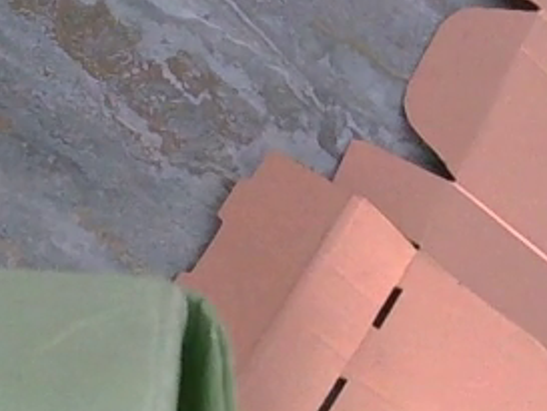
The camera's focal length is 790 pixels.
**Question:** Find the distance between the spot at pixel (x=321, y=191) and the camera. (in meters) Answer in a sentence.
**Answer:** Measured from the camera, the spot at pixel (x=321, y=191) is 0.319m away.

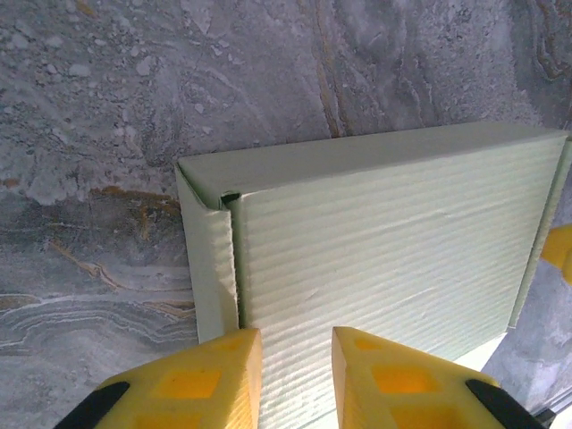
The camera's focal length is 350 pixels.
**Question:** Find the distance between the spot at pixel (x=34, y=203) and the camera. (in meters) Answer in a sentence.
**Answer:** Measured from the camera, the spot at pixel (x=34, y=203) is 0.094m away.

